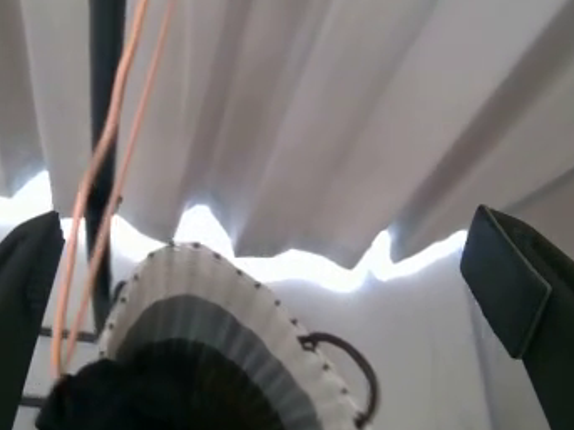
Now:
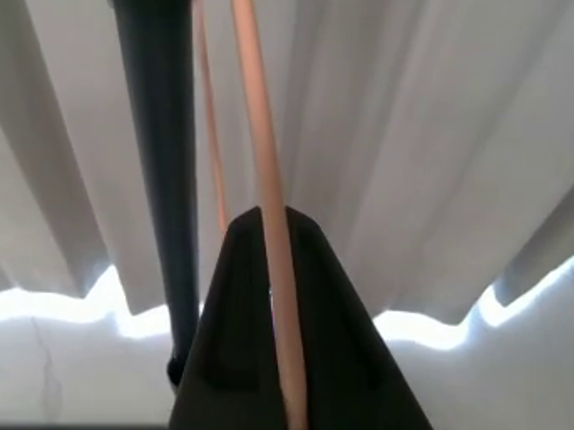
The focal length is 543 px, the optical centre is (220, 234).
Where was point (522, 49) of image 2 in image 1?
[431, 10]
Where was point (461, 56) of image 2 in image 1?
[380, 5]
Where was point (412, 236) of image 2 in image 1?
[322, 179]
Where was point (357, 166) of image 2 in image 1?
[281, 99]
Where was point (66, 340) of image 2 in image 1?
out of view
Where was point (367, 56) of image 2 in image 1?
out of view
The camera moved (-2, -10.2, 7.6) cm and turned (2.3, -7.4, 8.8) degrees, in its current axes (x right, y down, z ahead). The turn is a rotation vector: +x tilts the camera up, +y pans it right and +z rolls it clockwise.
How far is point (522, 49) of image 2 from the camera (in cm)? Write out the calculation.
In image 1: (431, 10)
Lens distortion: small
Without the rotation = (431, 10) rotated by (-2.3, 7.4, -8.8) degrees = (474, -13)
Parallax in y = -13 - 49 = -62 px
Pixels from centre = -13 - 234 = -247 px
Depth = (focal length * move down - pixels from centre * move ahead) / parallax = (543 * (-10.2) - (-247) * 7.6) / (-62) = (-5538.6 - (-1877.2)) / (-62) = -3661.4 / (-62) = 59.1 cm
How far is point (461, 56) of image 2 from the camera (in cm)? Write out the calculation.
In image 1: (380, 5)
Lens distortion: small
Without the rotation = (380, 5) rotated by (-2.3, 7.4, -8.8) degrees = (419, -7)
Parallax in y = -7 - 56 = -63 px
Pixels from centre = -7 - 234 = -241 px
Depth = (focal length * move down - pixels from centre * move ahead) / parallax = (543 * (-10.2) - (-241) * 7.6) / (-63) = (-5538.6 - (-1831.6)) / (-63) = -3707 / (-63) = 58.8 cm
